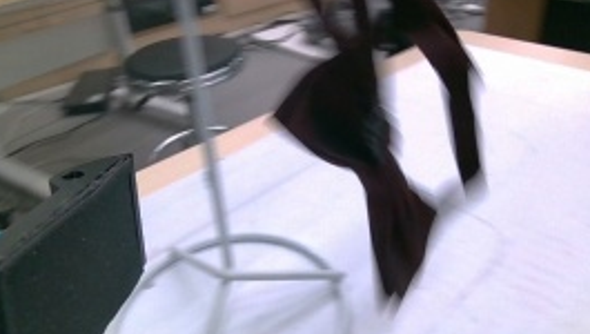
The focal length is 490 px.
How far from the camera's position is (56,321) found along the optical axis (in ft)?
0.22

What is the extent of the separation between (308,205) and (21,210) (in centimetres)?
141.2

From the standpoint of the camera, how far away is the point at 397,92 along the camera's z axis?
528 mm

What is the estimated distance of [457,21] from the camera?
8.963 feet

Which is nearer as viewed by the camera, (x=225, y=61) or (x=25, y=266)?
(x=25, y=266)

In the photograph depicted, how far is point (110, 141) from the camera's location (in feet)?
6.15

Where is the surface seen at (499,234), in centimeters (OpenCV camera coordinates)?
(14.0, 4.6, 32.3)

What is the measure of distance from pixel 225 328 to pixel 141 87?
3.273ft

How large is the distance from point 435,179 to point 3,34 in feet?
5.49

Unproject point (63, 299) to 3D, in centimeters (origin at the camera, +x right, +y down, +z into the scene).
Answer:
(-3.1, 1.8, 6.7)

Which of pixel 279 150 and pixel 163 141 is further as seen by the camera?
pixel 163 141

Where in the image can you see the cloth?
[352, 105]

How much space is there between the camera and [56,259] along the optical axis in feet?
0.22

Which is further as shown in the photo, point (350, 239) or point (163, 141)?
point (163, 141)

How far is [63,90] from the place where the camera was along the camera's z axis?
2367 mm

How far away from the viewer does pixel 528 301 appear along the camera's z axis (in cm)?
27.4

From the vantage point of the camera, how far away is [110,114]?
2.08 meters

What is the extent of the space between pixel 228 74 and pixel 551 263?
101.2cm
